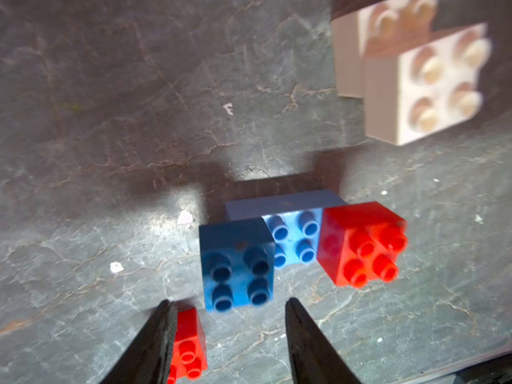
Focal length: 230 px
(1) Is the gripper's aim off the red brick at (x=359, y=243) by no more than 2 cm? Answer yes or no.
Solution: No
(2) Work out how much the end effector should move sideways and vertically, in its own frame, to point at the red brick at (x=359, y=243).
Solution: The gripper should go 5.7 cm to the right and 2.1 cm up.
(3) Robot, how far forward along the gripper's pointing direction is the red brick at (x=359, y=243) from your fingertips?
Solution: Estimated 1.5 cm.
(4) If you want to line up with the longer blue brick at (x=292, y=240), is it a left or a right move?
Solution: Hmm, right.
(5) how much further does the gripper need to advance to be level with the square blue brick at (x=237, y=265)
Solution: About 0.7 cm along the axis.
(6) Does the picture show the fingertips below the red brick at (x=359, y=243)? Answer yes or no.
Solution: Yes.
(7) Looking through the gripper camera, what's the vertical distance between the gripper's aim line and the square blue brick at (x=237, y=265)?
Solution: Around 1.7 cm up, I think.
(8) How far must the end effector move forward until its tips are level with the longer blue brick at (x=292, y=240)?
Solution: Something like 3.2 cm.
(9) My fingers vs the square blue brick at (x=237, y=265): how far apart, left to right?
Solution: Roughly 0.3 cm to the right.
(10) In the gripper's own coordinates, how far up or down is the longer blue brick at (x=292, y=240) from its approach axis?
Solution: Roughly 0.8 cm up.
